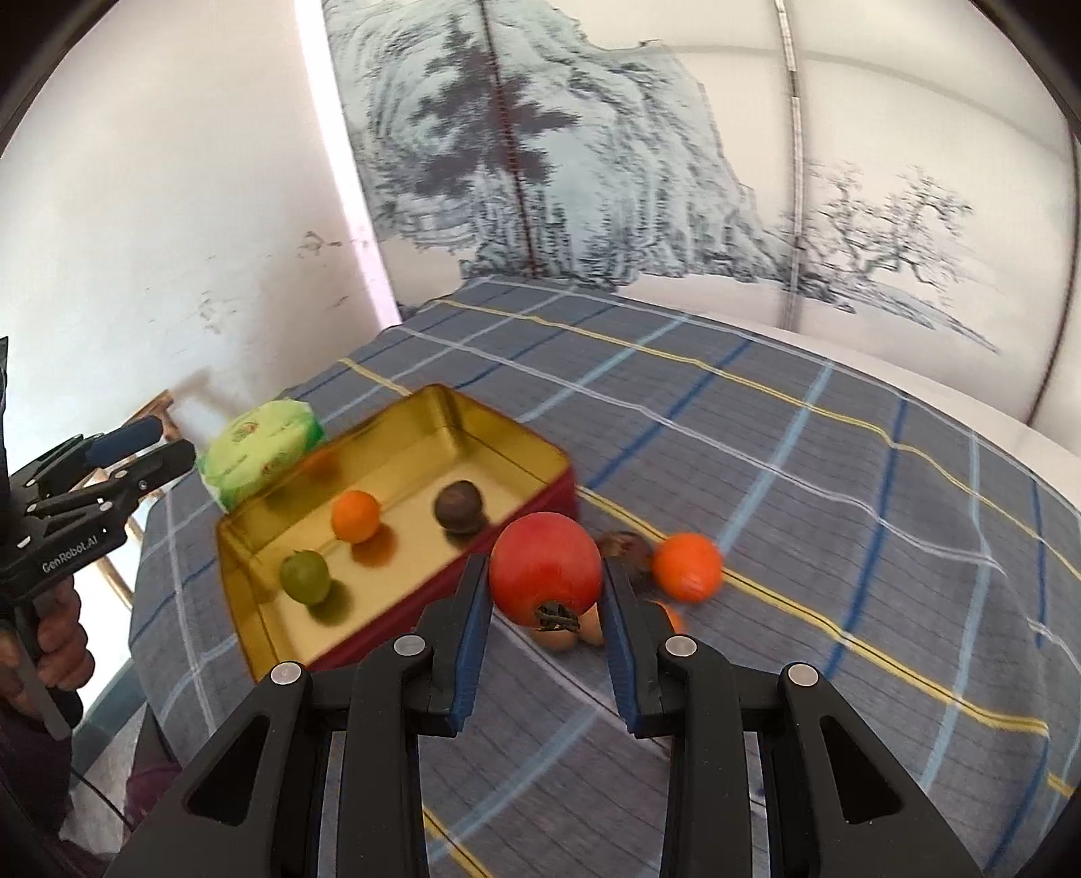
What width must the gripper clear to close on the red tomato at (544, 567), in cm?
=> The red tomato at (544, 567): about 3.0 cm.
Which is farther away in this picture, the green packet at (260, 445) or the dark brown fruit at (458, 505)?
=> That would be the green packet.
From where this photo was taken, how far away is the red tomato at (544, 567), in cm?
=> It's roughly 10.3 cm from the lens.
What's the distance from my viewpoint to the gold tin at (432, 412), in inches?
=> That's 14.6 in.
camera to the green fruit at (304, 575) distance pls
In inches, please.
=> It's about 9.3 in away.
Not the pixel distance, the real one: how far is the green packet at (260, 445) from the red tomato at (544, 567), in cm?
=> Around 36.6 cm.
